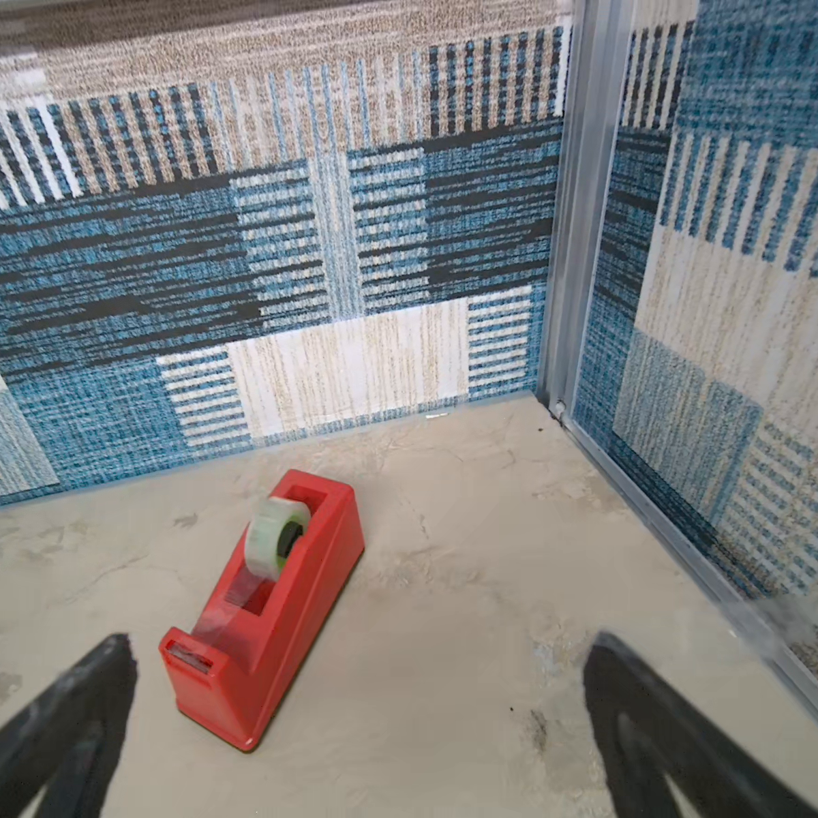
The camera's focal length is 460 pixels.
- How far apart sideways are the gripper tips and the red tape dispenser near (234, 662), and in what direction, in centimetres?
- Left by 7 centimetres.
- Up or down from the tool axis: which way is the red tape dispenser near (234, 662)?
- Down.
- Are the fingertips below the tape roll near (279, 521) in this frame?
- Yes.
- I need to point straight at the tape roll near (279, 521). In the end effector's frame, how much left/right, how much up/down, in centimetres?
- Left by 5 centimetres, down by 11 centimetres.
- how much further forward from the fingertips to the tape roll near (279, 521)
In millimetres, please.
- About 174 millimetres.
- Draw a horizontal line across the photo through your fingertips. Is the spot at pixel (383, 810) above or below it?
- Below.
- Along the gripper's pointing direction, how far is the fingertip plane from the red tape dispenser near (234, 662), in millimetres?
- About 101 millimetres.
